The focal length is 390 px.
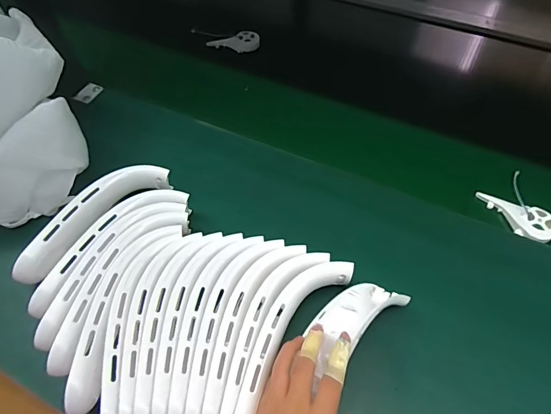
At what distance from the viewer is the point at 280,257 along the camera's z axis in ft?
1.36

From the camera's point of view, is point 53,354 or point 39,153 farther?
point 39,153

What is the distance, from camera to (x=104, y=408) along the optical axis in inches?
13.25

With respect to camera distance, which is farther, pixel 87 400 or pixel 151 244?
pixel 151 244

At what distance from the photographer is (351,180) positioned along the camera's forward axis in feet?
1.87

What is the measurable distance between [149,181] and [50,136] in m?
0.12

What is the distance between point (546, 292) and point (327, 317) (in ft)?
0.83

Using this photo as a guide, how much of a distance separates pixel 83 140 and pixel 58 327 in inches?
9.66

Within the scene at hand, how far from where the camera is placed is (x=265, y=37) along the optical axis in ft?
4.30

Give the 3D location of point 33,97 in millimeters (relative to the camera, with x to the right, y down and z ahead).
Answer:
(-309, -139, 498)

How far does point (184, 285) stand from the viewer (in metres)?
0.40

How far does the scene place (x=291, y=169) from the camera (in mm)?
577

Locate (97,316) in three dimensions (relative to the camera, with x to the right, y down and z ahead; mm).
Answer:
(-173, 107, 380)

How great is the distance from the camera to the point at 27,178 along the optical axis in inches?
18.09

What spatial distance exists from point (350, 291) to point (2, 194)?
1.384ft

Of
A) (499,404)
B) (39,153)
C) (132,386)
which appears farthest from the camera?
(39,153)

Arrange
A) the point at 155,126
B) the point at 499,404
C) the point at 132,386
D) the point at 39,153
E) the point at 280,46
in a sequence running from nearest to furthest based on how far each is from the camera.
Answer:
the point at 132,386, the point at 499,404, the point at 39,153, the point at 155,126, the point at 280,46

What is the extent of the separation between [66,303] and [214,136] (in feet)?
1.01

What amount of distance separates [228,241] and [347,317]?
14.9 centimetres

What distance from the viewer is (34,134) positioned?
1.460ft

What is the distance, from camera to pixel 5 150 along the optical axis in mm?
428

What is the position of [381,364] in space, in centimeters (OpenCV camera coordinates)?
(11.1, 16.5, 41.0)
